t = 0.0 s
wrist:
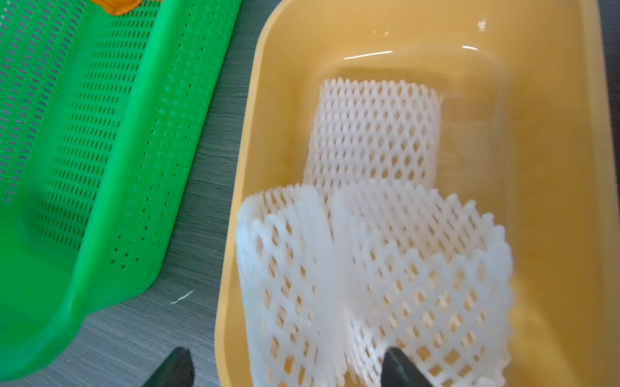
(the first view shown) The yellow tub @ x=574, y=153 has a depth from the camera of 5.5 in.
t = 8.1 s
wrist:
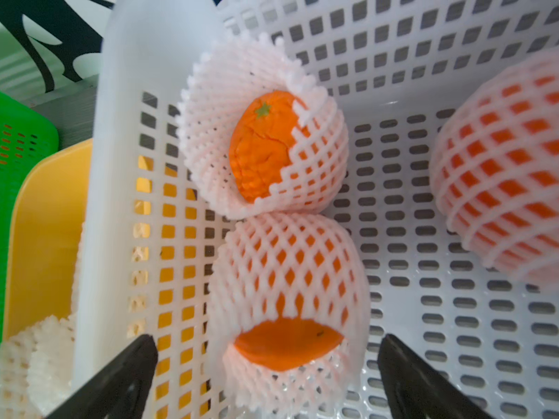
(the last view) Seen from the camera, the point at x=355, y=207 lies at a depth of 6.3 in.
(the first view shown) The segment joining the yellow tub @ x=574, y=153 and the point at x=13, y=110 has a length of 17.5 in.
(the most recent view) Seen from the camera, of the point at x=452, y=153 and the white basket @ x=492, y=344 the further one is the white basket @ x=492, y=344.
